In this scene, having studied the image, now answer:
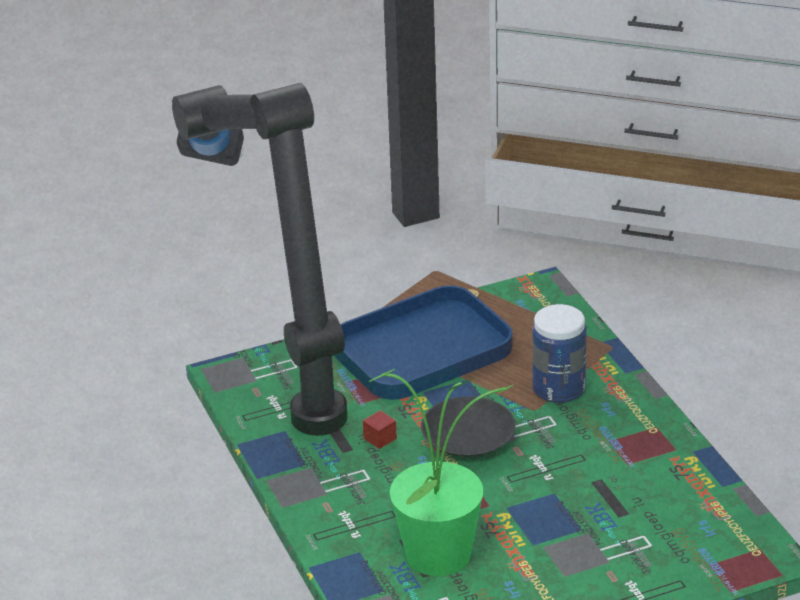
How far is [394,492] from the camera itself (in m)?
3.079

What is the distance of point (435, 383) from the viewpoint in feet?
11.377

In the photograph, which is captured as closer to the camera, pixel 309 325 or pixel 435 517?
pixel 435 517

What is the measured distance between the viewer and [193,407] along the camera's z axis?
4732 mm

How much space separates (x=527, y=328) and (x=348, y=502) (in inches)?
20.12

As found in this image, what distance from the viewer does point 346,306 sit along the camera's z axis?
197.78 inches

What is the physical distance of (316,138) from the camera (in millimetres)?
5643

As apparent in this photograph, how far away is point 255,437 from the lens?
3380mm

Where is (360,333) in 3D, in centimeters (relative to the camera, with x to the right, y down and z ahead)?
(-6.4, 5.4, 358.9)

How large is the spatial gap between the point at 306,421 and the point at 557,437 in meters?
0.382

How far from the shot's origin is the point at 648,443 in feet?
10.947

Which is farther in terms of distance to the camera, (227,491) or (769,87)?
(769,87)

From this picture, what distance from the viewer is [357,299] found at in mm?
5045

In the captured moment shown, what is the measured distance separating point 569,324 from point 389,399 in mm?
310

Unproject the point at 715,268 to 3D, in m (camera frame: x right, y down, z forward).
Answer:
(0.727, -0.073, 5.101)

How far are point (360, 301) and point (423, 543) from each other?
6.581ft

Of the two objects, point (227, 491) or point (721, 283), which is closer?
point (227, 491)
